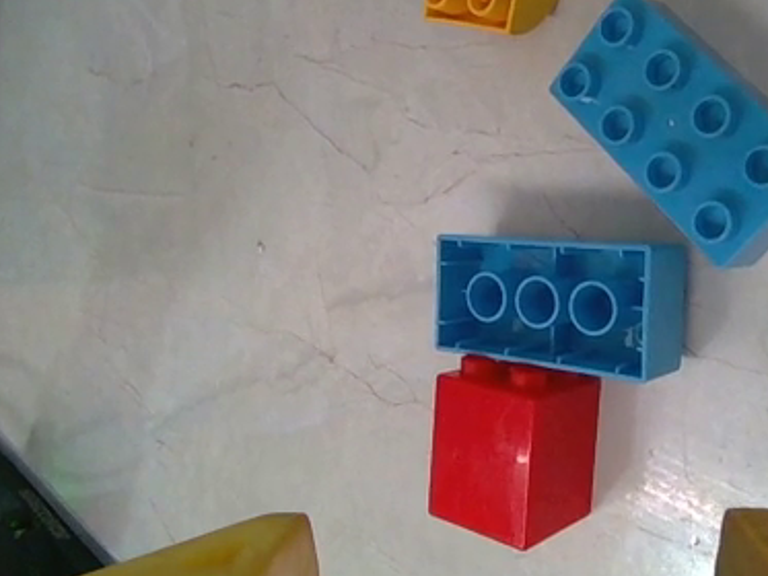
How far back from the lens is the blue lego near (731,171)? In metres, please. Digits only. 0.175
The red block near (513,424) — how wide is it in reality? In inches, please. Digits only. 1.7
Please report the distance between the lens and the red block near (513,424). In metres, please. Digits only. 0.197
